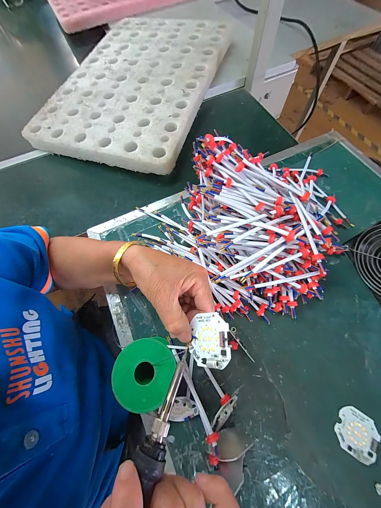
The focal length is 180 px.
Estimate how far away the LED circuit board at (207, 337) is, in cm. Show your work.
Opposite edges: (210, 312), (210, 368)
Physical size ≈ 5.3 cm
Size in the image = 368 − 312 = 56 px
Distance = focal length × physical size / size in the image = 180 × 5.3 / 56 = 17.0 cm
